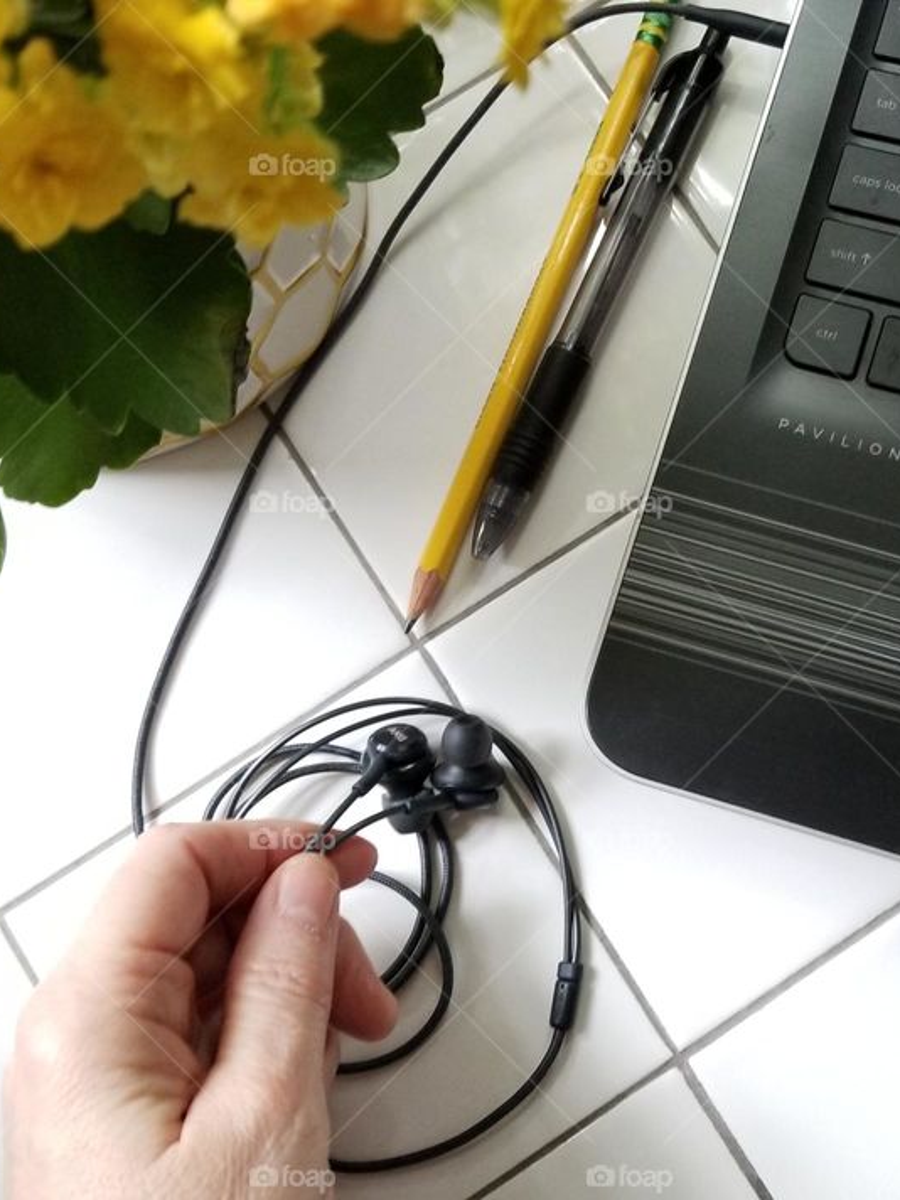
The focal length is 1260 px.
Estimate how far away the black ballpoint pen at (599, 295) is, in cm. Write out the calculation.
Edges: (712, 29), (483, 560)
Actual size across the line of sight ≈ 22.7 cm
Apparent size = sqrt((712 - 483)^2 + (560 - 29)^2) = 578 px
Depth = focal length * actual size / apparent size = 1260 * 22.7 / 578 = 49.5 cm
